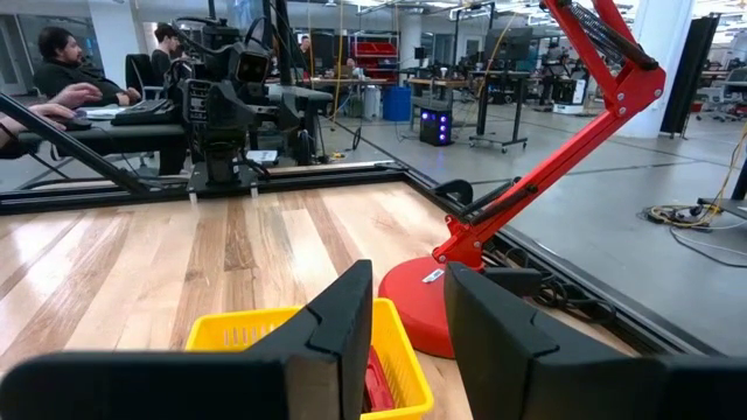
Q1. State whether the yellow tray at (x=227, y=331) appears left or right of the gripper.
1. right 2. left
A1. 2

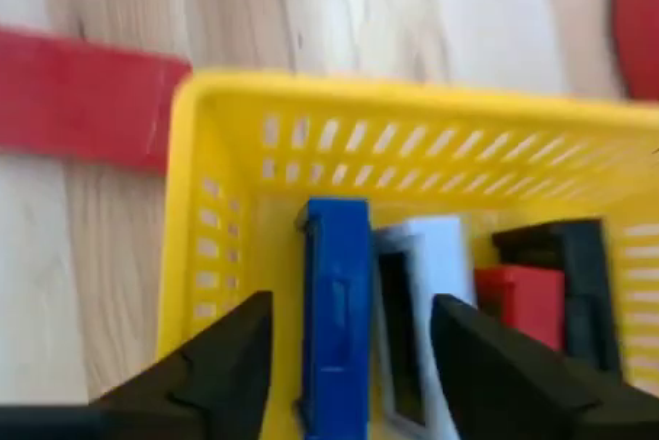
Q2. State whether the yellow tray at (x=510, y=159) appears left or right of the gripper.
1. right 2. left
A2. 1

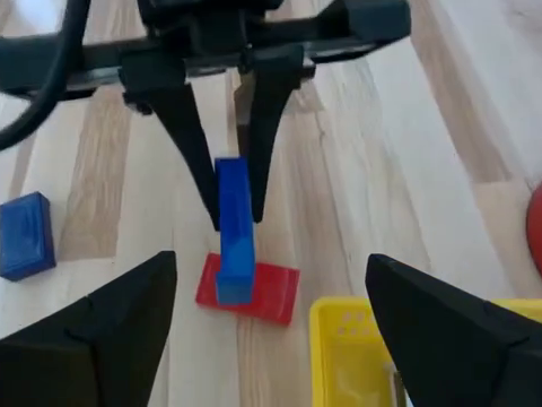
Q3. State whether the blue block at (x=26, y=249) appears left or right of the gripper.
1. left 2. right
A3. 1

